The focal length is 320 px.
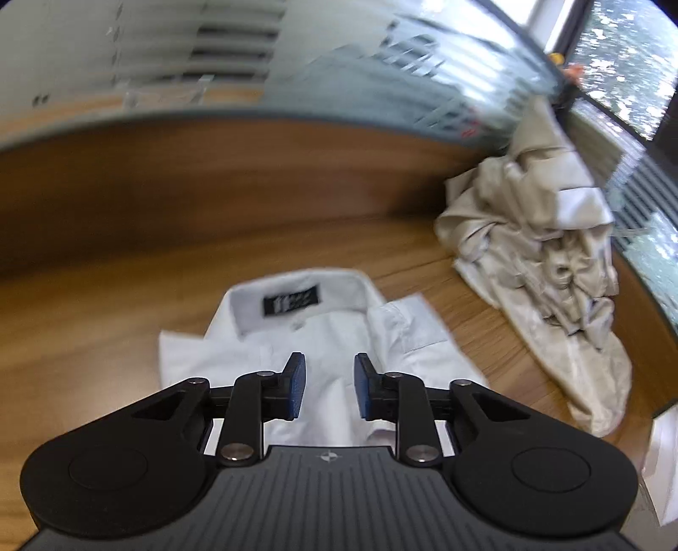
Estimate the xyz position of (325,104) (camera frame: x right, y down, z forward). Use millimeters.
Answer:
(-9, -181, 286)

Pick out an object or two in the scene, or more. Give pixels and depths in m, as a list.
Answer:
- white dress shirt (321, 339): 0.270 m
- crumpled beige garment (546, 254): 0.393 m
- wooden table (106, 296): 0.235 m

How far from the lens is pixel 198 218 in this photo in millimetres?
301

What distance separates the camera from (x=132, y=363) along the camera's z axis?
20.8cm

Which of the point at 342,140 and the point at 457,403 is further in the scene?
the point at 342,140

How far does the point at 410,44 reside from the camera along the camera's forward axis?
264mm

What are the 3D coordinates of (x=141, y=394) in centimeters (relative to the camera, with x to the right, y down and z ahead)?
(-14.3, 8.2, 19.5)

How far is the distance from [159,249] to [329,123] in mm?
217

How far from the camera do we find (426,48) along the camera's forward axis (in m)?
0.273

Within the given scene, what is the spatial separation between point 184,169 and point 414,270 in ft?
0.933

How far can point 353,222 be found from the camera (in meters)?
0.417

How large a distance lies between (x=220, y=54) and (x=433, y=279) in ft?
1.111

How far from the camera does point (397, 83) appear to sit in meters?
0.300

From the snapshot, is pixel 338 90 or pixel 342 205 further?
pixel 342 205

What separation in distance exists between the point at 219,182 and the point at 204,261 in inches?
3.14

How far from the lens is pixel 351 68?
0.265 metres

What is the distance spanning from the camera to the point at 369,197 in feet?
1.331

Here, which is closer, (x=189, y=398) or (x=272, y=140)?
(x=189, y=398)
